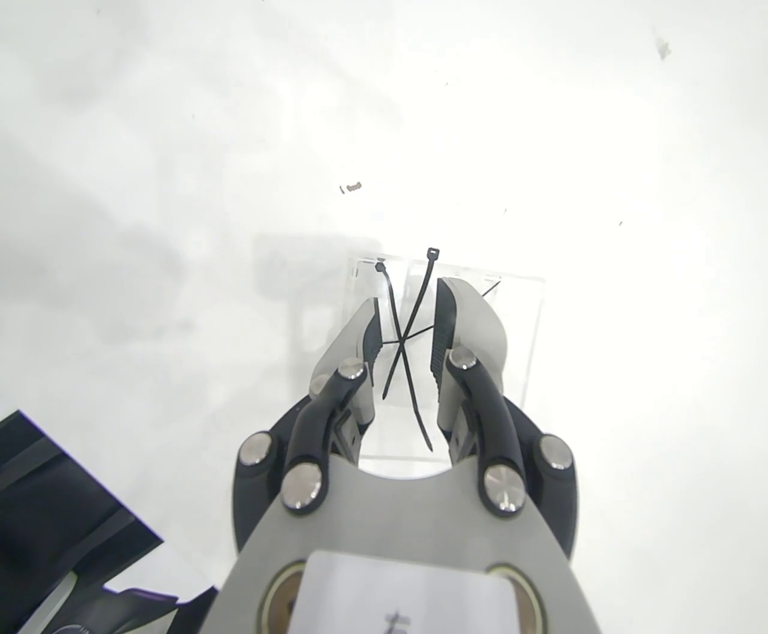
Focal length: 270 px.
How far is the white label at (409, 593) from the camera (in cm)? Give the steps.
True span ≈ 3.6 cm
Edge pixels: (298, 593), (516, 593)
Span in pixels = 516 − 298 = 218 px
Depth = focal length × true span ÷ span in pixels = 270 × 3.6 ÷ 218 = 4.5 cm
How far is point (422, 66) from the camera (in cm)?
14.7
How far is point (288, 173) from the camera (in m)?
0.145
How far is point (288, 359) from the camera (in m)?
0.157
